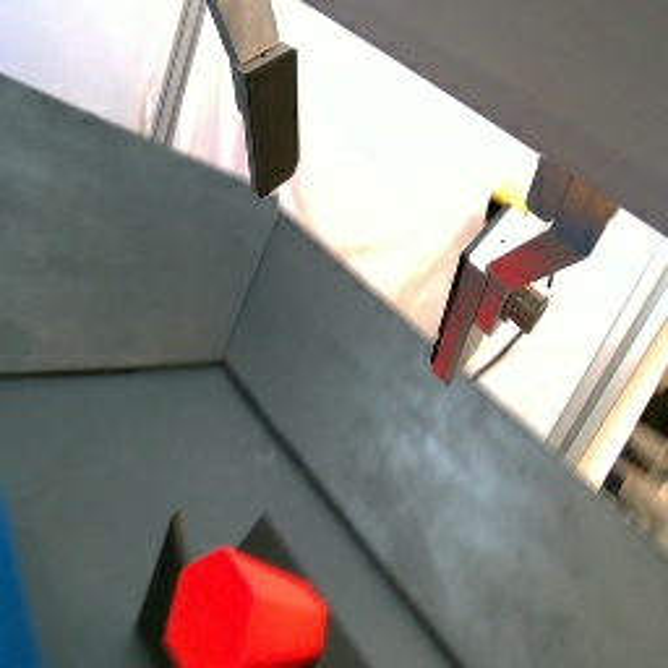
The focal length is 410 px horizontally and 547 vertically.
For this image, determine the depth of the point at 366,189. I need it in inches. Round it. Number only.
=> 28
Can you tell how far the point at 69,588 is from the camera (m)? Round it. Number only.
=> 0.26
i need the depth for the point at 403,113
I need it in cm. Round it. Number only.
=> 67
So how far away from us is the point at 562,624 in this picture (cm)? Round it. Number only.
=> 38
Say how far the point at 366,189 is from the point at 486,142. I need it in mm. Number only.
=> 201
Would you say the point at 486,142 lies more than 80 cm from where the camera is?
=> no
